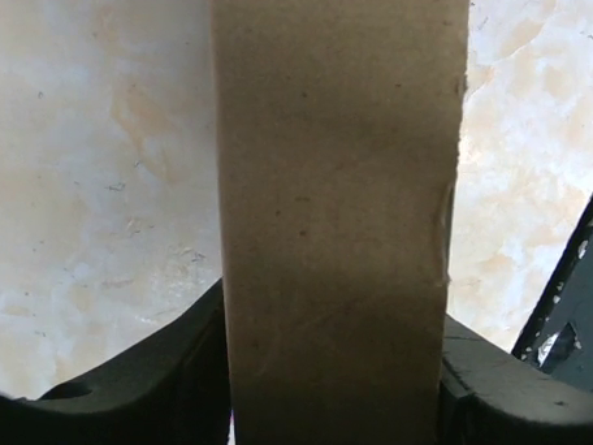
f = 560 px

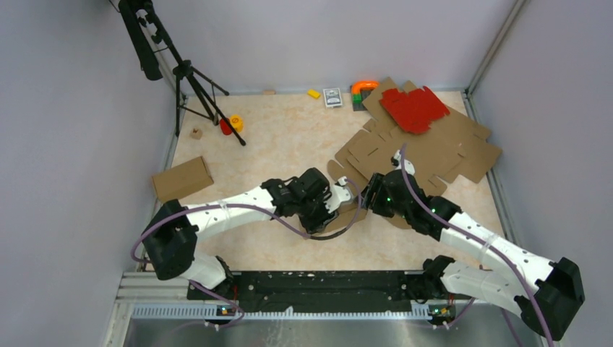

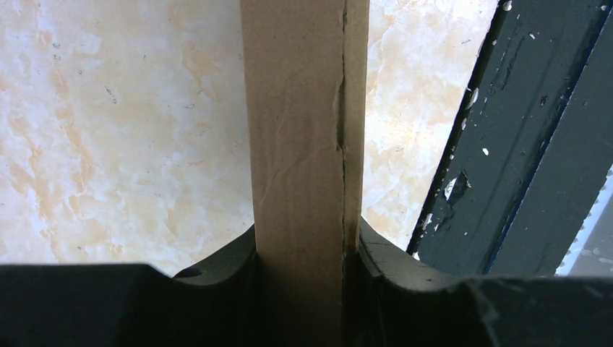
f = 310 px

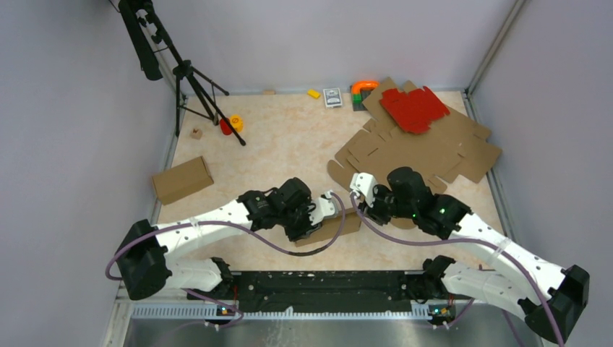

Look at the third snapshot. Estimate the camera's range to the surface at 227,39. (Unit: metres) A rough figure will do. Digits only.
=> 0.20
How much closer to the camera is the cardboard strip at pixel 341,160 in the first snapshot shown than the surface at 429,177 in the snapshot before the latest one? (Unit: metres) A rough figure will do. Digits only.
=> 0.15
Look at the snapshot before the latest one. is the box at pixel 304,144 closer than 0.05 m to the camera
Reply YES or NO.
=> NO.
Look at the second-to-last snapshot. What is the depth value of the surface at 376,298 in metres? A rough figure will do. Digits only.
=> 0.07
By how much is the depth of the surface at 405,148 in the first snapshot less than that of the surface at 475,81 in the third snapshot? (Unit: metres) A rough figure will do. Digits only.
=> 0.13
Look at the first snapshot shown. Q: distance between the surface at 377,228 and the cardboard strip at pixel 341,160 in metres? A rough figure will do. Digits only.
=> 0.01
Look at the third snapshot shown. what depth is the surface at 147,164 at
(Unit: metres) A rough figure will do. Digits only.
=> 0.22
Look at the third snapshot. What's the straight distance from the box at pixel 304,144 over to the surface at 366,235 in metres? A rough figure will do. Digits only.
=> 0.04
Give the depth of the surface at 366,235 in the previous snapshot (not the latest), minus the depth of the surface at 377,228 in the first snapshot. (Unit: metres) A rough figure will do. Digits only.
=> 0.03
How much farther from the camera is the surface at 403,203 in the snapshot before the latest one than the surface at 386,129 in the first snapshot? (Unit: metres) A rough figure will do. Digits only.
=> 0.16
